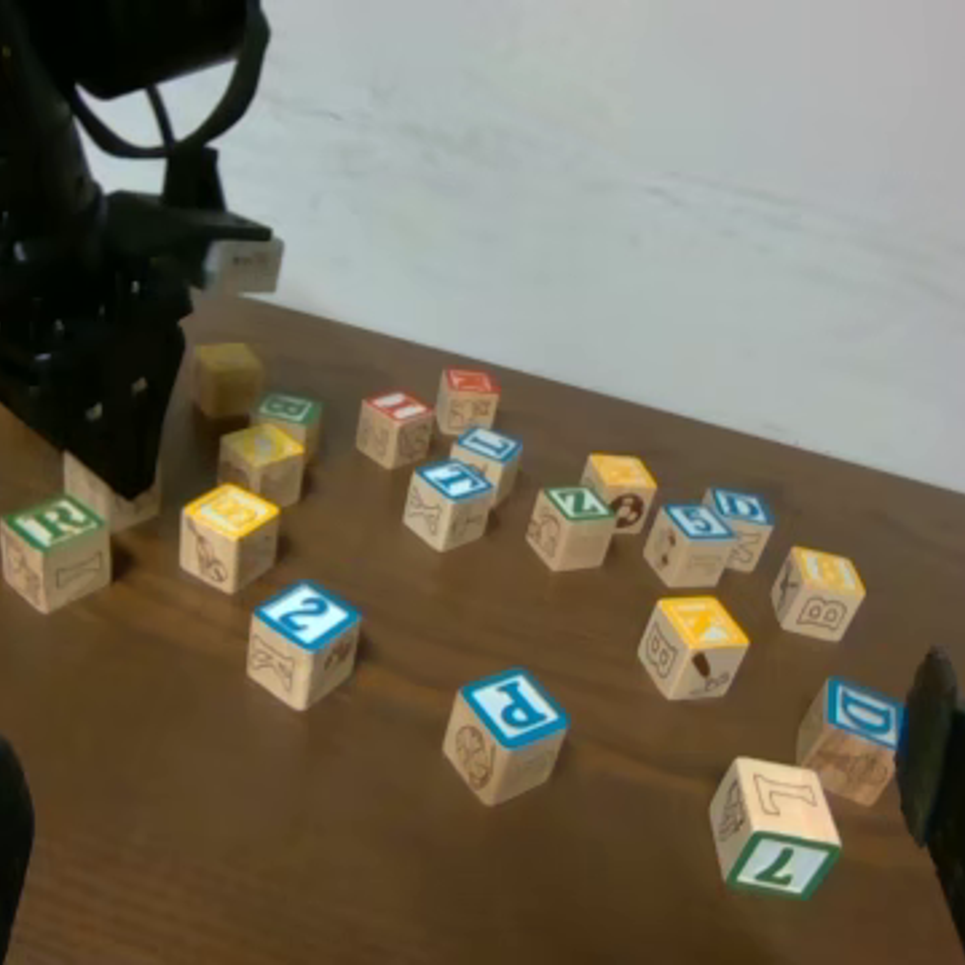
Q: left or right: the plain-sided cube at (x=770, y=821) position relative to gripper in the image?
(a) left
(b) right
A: (b) right
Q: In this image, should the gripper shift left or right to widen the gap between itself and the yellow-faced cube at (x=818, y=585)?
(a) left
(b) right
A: (a) left
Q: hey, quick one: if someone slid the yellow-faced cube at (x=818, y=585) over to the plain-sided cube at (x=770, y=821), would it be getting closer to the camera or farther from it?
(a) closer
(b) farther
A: (a) closer
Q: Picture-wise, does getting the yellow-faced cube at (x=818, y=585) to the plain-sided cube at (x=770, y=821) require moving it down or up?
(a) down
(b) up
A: (a) down
